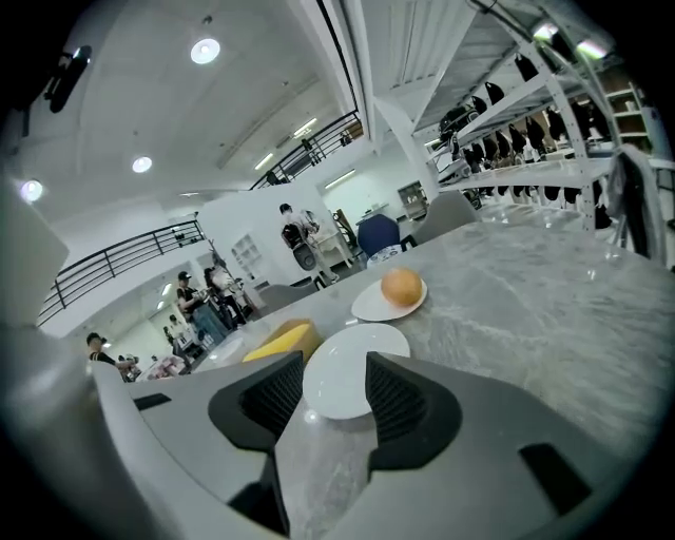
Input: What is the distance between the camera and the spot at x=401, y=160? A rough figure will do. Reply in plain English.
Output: Looks like 3.8 m.
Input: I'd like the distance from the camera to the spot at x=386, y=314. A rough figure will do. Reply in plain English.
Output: Its depth is about 0.3 m.
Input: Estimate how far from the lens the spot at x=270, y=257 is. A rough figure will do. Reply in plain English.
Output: It's roughly 3.7 m from the lens.
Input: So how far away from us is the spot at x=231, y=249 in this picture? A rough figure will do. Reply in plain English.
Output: The spot at x=231, y=249 sits about 3.8 m away.
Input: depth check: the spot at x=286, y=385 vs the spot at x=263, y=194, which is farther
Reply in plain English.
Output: The spot at x=263, y=194, I'd say.
